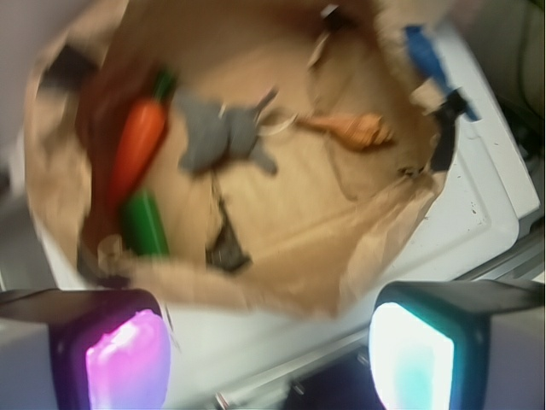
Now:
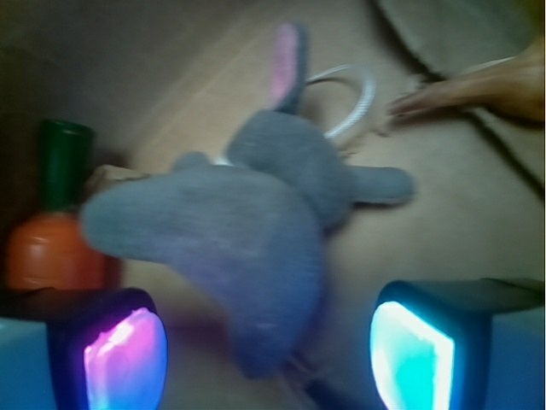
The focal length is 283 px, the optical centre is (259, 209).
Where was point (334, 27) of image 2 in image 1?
[294, 75]
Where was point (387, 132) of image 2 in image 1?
[291, 128]
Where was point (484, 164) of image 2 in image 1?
[321, 155]
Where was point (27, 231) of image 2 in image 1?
[141, 107]
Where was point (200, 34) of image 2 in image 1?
[237, 52]
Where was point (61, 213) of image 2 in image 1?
[155, 105]
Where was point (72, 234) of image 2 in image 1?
[157, 115]
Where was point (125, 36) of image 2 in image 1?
[204, 41]
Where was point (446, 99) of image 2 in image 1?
[314, 124]
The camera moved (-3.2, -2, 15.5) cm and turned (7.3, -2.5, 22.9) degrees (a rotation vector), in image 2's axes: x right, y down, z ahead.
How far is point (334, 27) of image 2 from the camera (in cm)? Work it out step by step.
In image 1: (294, 75)
Lens distortion: too large to triangulate
Estimated depth: about 11.3 cm
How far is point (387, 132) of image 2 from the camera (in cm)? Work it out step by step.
In image 1: (291, 128)
Lens distortion: small
Corrected for the turn = (291, 128) rotated by (-7.3, 2.5, -22.9) degrees = (276, 157)
Shift in x = 276 - 387 = -111 px
Pixels from centre = 276 - 259 = 17 px
Depth = (focal length * move right - pixels from centre * move ahead) / shift = (283 * (-3.2) - 17 * 15.5) / (-111) = (-905.6 - 263.5) / (-111) = -1169.1 / (-111) = 10.5 cm
